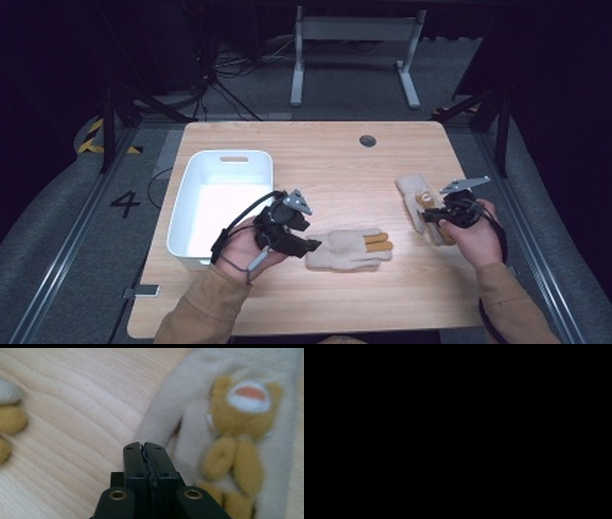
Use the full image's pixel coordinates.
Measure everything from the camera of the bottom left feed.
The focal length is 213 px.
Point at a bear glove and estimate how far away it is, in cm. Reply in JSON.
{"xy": [250, 401], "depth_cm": 11.6}
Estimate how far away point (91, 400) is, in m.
0.156
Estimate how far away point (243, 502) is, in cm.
11.5
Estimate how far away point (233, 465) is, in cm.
12.0
